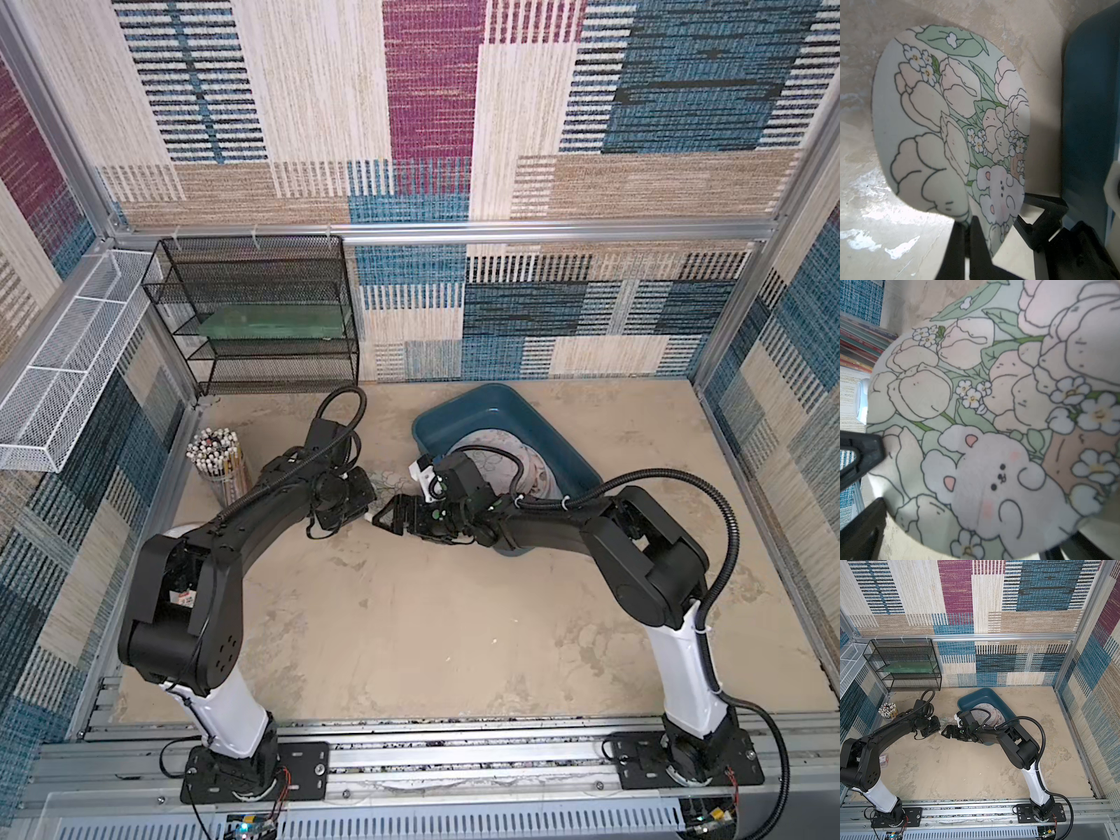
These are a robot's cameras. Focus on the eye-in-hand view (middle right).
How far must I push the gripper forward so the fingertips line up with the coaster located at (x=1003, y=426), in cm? about 1.7 centimetres
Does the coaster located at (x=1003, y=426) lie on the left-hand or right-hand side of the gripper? right
